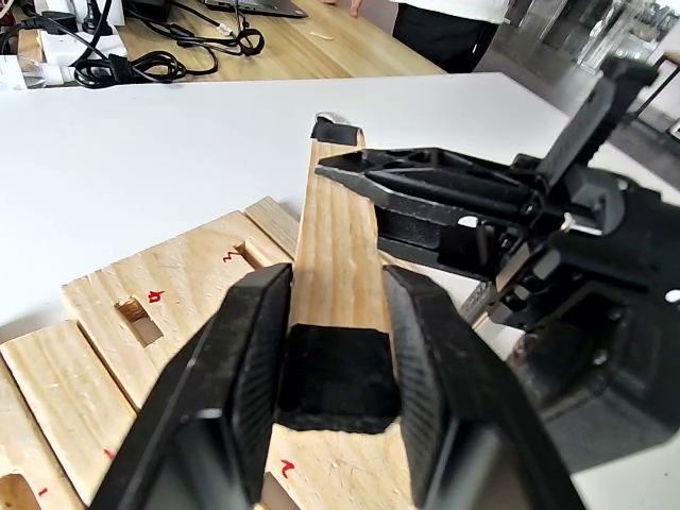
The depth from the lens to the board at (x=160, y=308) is 8.7 inches.
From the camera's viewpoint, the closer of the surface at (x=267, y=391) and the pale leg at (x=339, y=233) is the surface at (x=267, y=391).
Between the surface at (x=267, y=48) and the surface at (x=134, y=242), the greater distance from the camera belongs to the surface at (x=267, y=48).
